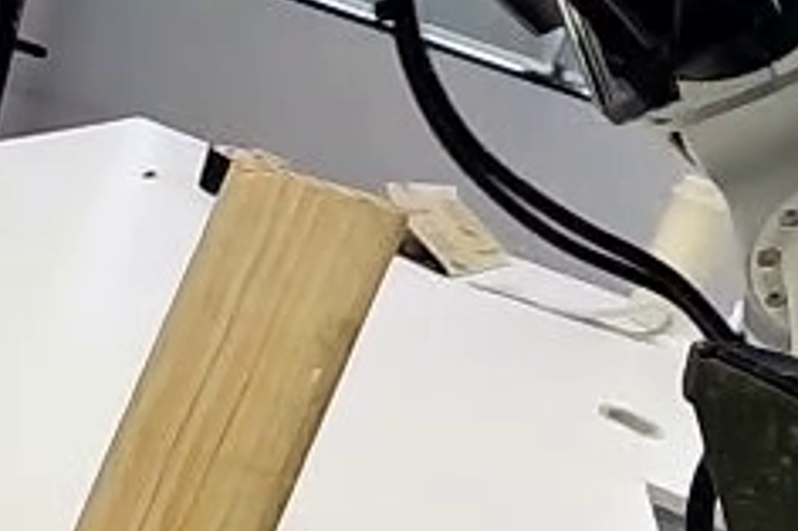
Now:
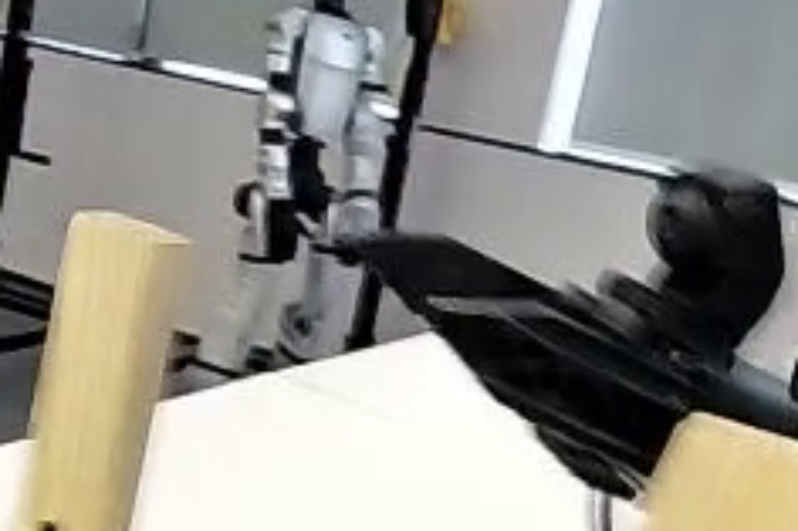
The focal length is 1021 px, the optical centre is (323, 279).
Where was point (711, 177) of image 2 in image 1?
moved
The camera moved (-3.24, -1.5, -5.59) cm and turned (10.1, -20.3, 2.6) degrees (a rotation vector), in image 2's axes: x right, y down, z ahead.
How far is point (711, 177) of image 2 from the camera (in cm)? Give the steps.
Match in image 1: it moved, so can't triangulate
Depth by eye ≈ 28.4 cm
